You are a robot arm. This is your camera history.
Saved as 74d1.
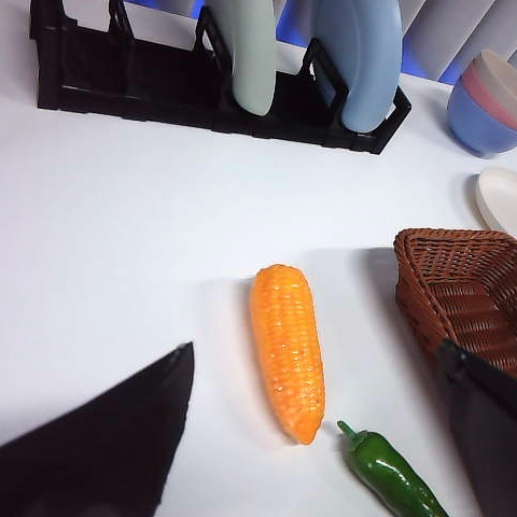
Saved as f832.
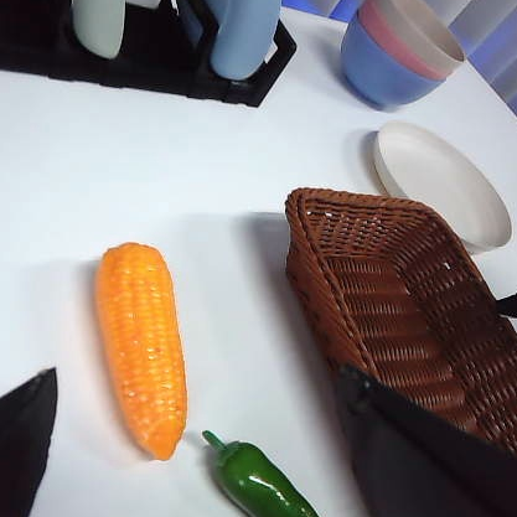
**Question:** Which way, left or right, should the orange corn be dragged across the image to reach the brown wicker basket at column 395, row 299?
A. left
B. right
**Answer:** B

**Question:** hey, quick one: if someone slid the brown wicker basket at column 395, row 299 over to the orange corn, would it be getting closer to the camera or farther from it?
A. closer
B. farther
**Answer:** A

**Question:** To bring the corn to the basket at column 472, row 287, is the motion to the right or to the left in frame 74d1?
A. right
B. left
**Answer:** A

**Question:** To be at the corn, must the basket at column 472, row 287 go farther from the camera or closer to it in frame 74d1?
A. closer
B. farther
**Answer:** A

